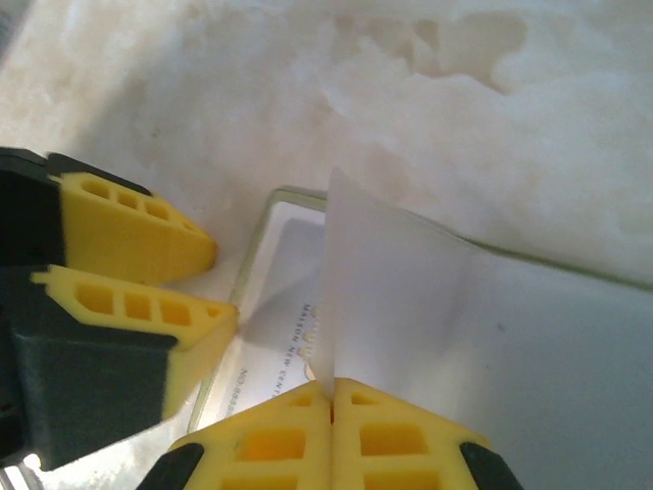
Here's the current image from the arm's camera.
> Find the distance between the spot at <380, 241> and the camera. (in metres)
I'd say 0.141 metres.
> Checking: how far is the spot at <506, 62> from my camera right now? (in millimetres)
Maybe 131 millimetres.
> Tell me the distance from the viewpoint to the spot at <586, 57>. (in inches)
Maybe 4.7 inches.
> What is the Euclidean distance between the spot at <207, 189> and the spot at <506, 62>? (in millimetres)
About 131 millimetres.
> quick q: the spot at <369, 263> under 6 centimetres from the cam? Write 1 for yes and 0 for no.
0
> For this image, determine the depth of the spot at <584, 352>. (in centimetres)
I'd say 10.8 centimetres.
